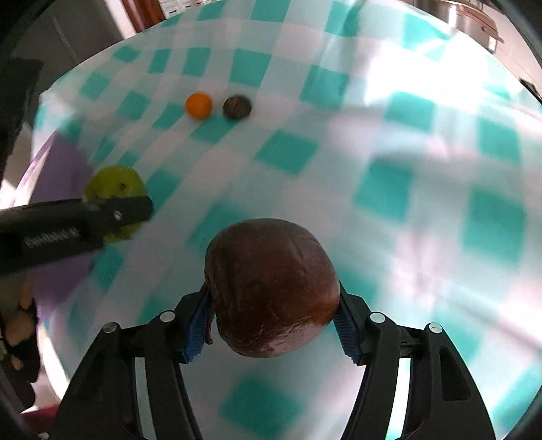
### distance from the surface at column 268, row 101 to the surface at column 100, row 193?
a. 5.1 in b. 9.0 in c. 15.8 in d. 2.9 in
b

### Depth reading at the surface at column 100, row 193?
a. 4.3 in b. 9.5 in
a

### What depth does the camera see the surface at column 125, row 142 at?
a. 11.1 in b. 5.5 in
a

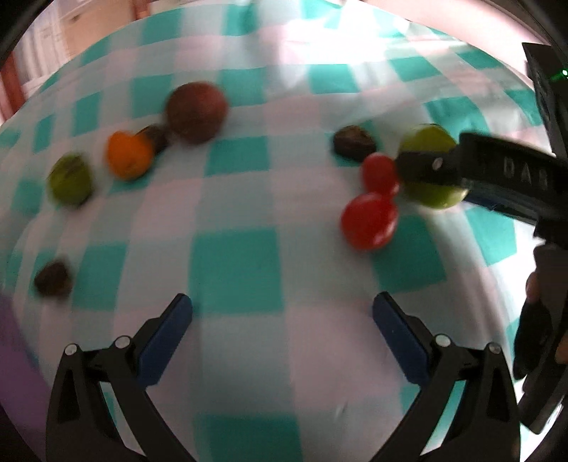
### distance from the surface at column 204, row 371 to the surface at column 353, row 191?
a. 4.1 in b. 6.2 in
b

### Depth reading at the surface at column 177, row 353?
a. 8.2 in b. 36.7 in c. 17.3 in d. 3.9 in
d

### What depth does the camera see the surface at column 353, row 191 at?
a. 6.3 in b. 3.5 in
a

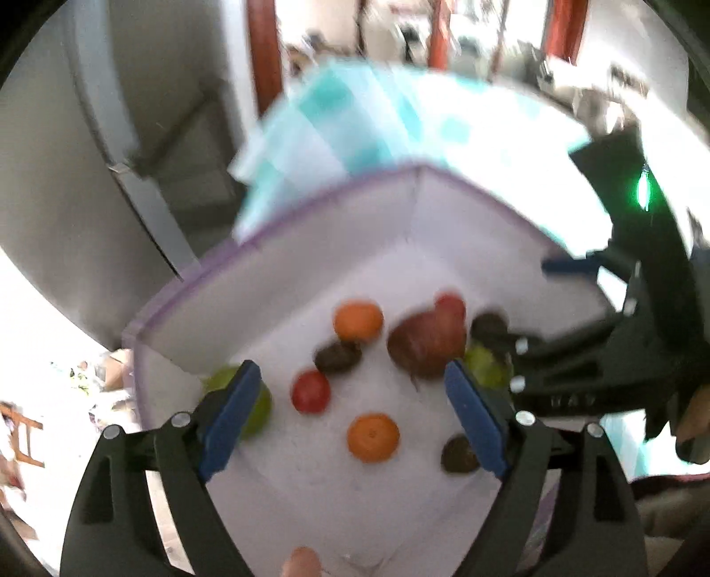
### distance from the surface at column 540, row 216 to the surface at column 378, row 236?
a. 3.3 in b. 6.6 in c. 12.9 in
c

### Depth reading at the surface at column 566, row 188?
a. 9.4 in b. 23.2 in c. 14.8 in
c

### What depth does the camera see the surface at column 169, row 257 at?
a. 18.7 in b. 27.0 in
a

